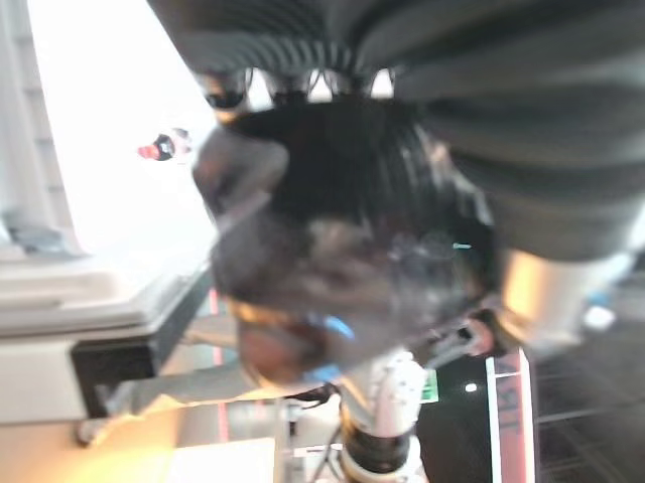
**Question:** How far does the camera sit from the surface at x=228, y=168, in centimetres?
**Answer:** about 10.7 centimetres

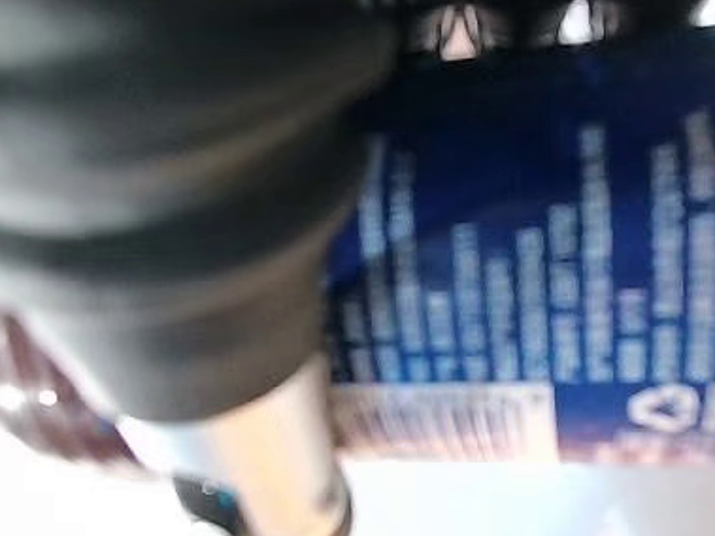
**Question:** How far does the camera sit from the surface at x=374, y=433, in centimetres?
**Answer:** about 9.0 centimetres

